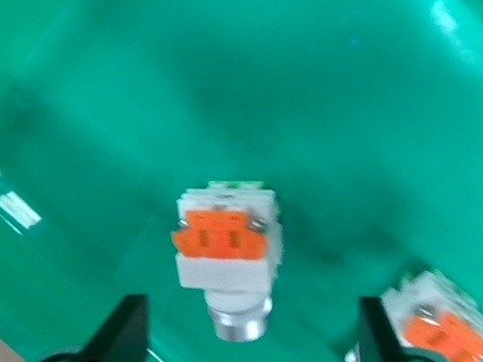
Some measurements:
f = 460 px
Question: To line the hand up with the green tray seen at (358, 32), how far left or right, and how far up or down?
Answer: 38 millimeters to the right, then 101 millimeters up

Question: How far is the green tray seen at (358, 32) from me, looking through this camera?
Answer: 166 millimeters

